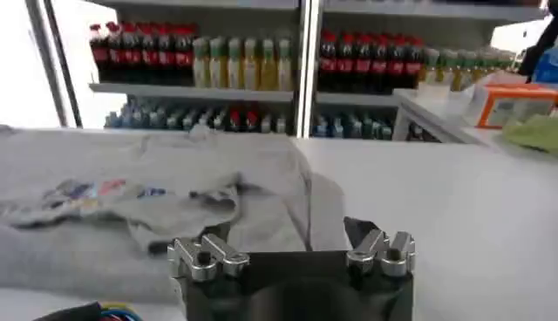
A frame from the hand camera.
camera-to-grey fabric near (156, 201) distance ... 33.0 cm
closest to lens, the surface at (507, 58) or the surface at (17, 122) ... The surface at (507, 58)
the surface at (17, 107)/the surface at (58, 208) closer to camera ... The surface at (58, 208)
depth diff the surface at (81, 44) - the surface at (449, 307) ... 156.3 cm
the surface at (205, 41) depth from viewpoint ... 121.3 cm
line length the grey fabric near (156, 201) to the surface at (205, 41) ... 106.4 cm
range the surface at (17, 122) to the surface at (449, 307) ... 270.7 cm
